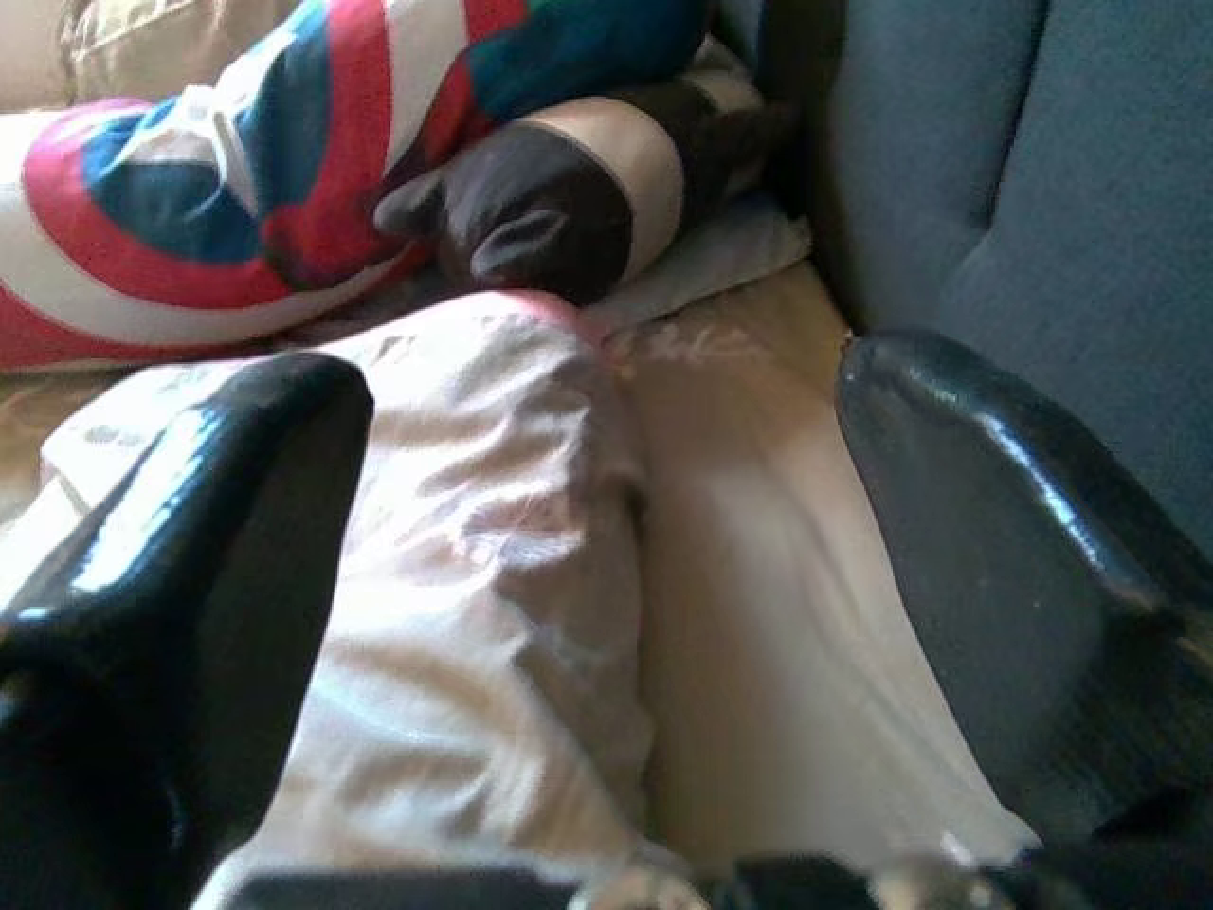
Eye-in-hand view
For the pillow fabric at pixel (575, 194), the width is 12.9cm.
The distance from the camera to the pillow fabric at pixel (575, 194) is 50.9cm.
